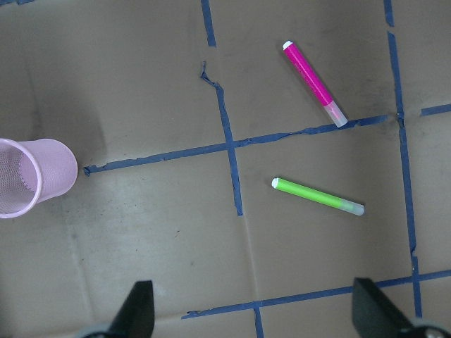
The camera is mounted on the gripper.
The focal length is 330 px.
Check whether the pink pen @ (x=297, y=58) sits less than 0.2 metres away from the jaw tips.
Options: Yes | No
No
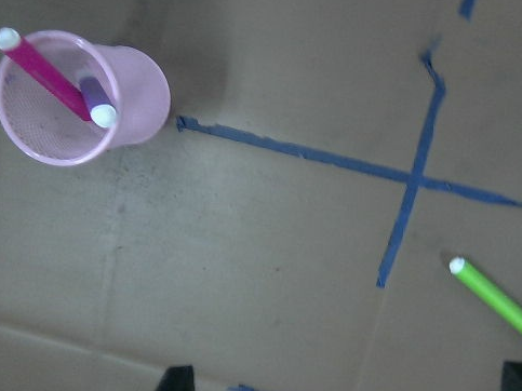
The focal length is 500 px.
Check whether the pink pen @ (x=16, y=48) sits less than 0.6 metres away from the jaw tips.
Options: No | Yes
Yes
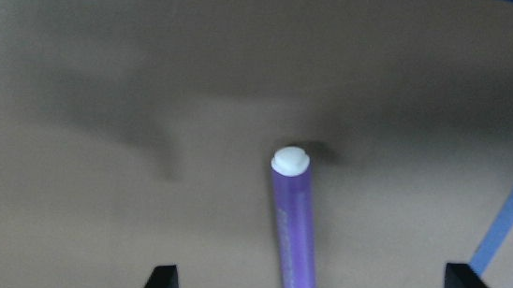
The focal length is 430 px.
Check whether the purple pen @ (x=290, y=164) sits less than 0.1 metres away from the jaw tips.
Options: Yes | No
Yes
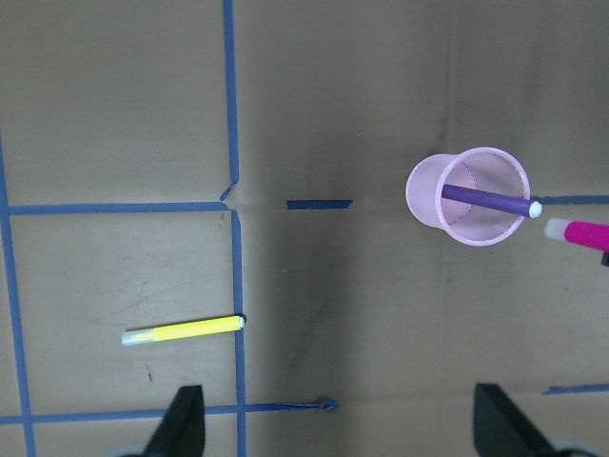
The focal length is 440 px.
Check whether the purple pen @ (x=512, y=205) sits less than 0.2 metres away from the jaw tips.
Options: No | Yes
No
